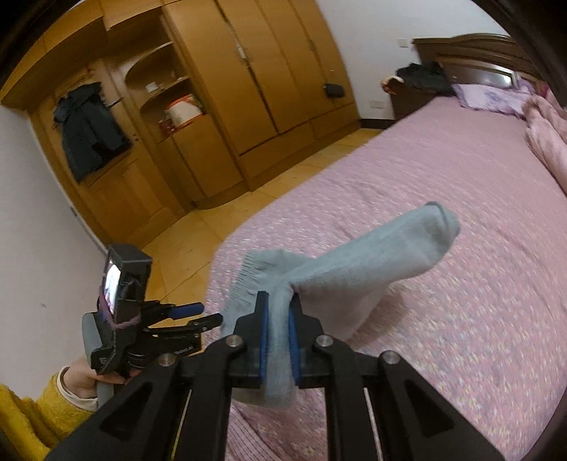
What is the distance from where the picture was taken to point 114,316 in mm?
160

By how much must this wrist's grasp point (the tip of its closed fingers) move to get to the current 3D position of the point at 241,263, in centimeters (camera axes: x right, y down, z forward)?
(-6.6, 0.4, 26.9)

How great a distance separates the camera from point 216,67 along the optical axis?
1194mm

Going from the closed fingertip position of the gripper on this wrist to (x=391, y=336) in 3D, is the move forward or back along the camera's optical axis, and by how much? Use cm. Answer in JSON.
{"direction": "forward", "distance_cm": 7.3}

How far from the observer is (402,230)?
15.9cm

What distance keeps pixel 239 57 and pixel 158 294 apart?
1.823 metres

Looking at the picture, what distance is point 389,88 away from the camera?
128.4 centimetres

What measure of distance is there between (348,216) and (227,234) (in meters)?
1.129

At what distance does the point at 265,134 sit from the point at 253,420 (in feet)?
6.088

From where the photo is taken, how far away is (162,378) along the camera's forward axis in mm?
54

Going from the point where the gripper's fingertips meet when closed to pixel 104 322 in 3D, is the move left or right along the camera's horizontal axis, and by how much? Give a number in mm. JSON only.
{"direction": "left", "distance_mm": 184}

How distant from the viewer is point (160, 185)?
1712mm

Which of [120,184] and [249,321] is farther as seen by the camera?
[120,184]

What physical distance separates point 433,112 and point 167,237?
216.3 cm

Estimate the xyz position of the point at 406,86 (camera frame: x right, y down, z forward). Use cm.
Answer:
(102.5, -122.3, 116.2)

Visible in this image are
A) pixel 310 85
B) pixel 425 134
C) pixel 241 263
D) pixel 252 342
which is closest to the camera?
pixel 252 342

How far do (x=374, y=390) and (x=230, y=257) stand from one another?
1.277 feet

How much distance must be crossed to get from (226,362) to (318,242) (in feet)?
1.040

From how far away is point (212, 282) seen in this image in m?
0.405

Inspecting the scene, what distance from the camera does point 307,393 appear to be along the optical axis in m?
0.190

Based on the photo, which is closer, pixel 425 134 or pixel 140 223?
pixel 425 134

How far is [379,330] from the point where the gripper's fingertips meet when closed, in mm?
159

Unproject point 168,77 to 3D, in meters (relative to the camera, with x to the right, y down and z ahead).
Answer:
(-0.954, -1.441, 1.333)

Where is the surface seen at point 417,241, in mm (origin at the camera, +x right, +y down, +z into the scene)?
(115, 0, 152)

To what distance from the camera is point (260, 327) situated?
0.090 m

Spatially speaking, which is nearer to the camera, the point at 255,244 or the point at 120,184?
the point at 255,244

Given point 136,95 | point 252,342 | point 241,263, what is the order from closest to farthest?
1. point 252,342
2. point 241,263
3. point 136,95
